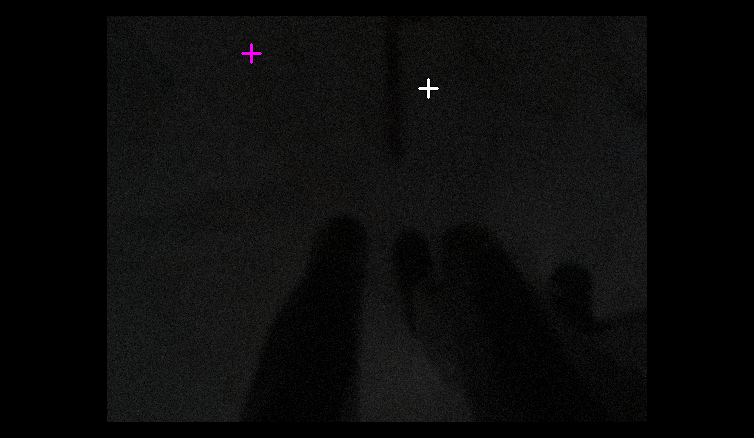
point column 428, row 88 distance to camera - 0.641 m
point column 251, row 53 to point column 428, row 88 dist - 0.347 m
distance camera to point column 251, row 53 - 0.662 m
